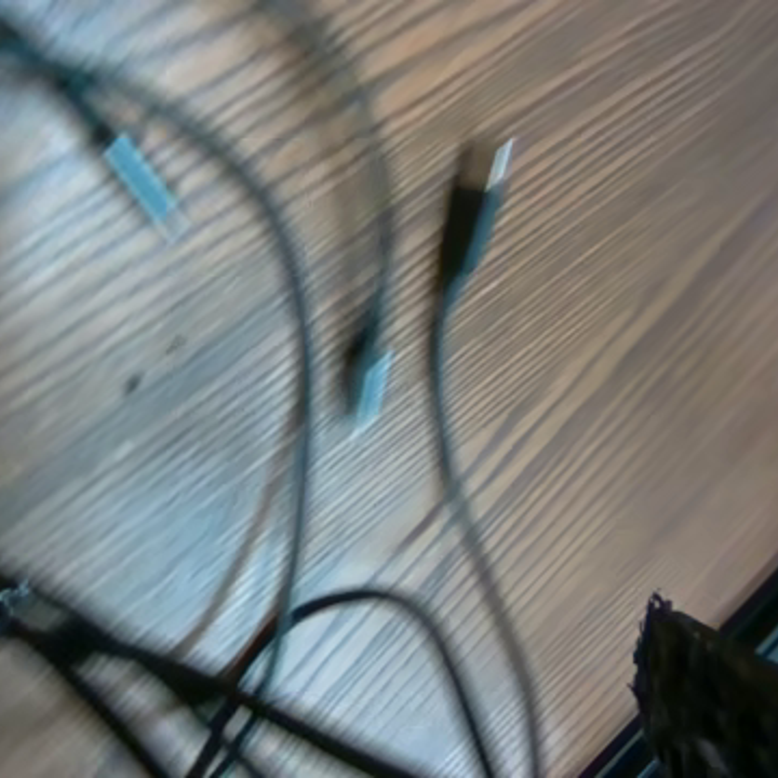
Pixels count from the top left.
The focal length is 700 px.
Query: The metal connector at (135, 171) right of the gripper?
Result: No.
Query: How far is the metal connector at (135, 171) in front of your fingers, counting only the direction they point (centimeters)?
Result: 11.1
